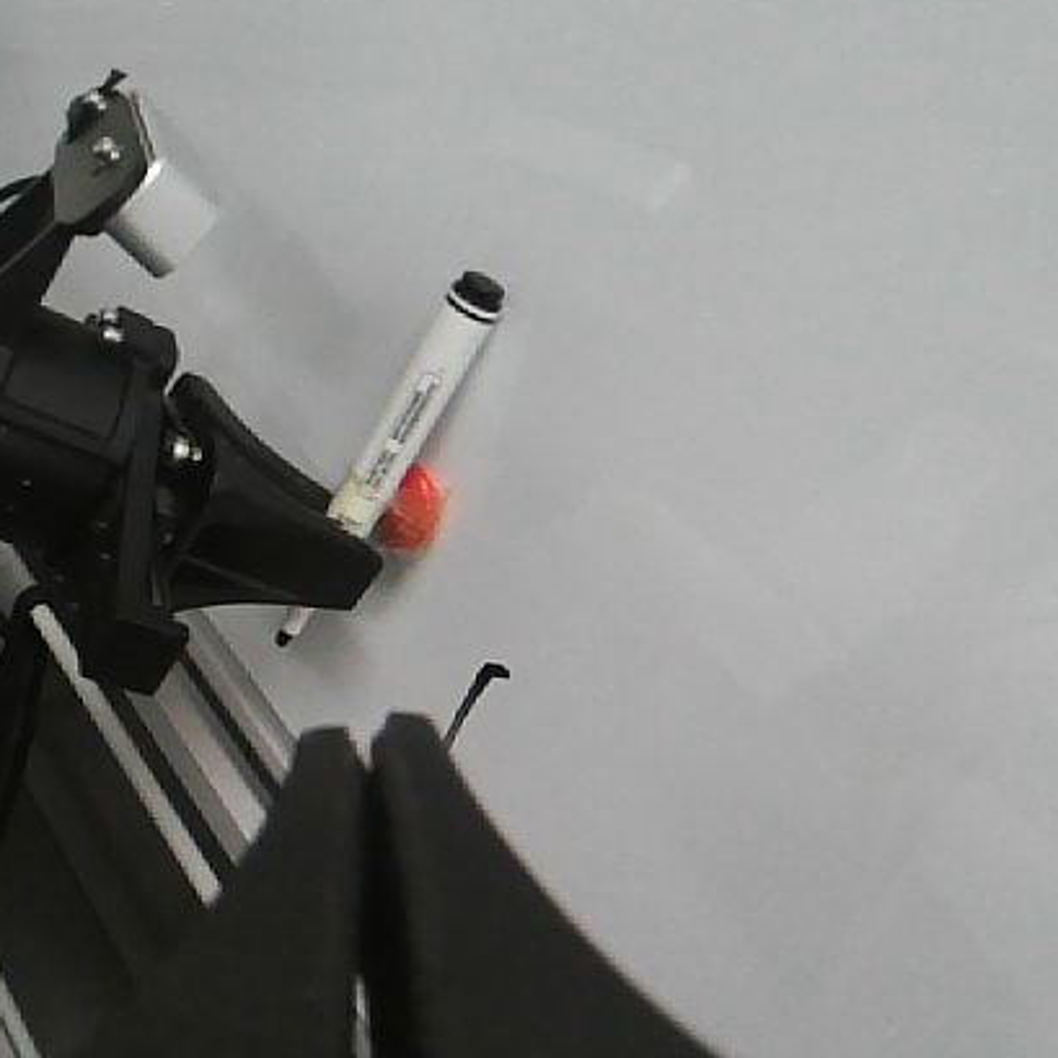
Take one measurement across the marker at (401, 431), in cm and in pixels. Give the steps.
True size ≈ 8.7 cm
Endpoints: (345, 529), (489, 278)
Size in the image = sqrt((489 - 345)^2 + (529 - 278)^2) = 289 px
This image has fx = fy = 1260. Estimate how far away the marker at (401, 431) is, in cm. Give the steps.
Depth = focal length * true size / size in the image = 1260 * 8.7 / 289 = 37.9 cm
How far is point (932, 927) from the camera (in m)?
0.280
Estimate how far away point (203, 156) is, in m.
0.455
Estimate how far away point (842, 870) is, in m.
0.296
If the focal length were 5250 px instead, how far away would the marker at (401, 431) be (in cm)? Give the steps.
Depth = focal length * true size / size in the image = 5250 * 8.7 / 289 = 158.0 cm
